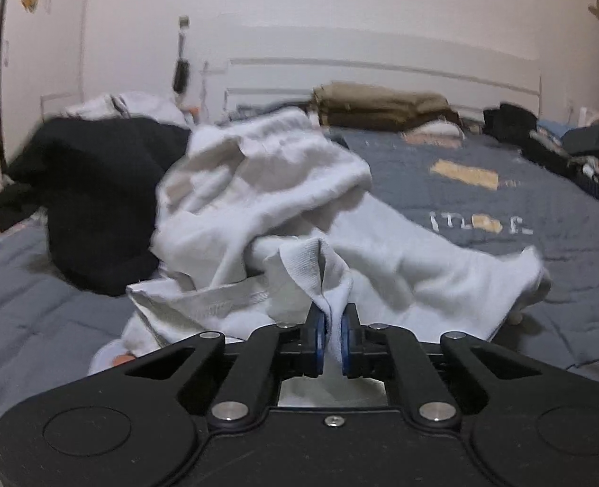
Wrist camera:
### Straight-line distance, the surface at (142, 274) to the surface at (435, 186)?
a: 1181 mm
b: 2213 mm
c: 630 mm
c

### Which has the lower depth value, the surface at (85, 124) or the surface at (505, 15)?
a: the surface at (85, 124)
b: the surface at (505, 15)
a

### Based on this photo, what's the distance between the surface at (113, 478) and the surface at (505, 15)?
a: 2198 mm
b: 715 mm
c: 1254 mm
a

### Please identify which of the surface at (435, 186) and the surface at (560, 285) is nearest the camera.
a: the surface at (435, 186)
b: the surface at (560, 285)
b

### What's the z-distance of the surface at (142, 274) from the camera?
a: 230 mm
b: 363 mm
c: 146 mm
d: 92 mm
b

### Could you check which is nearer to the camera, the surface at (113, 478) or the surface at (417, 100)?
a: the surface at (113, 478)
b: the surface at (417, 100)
a

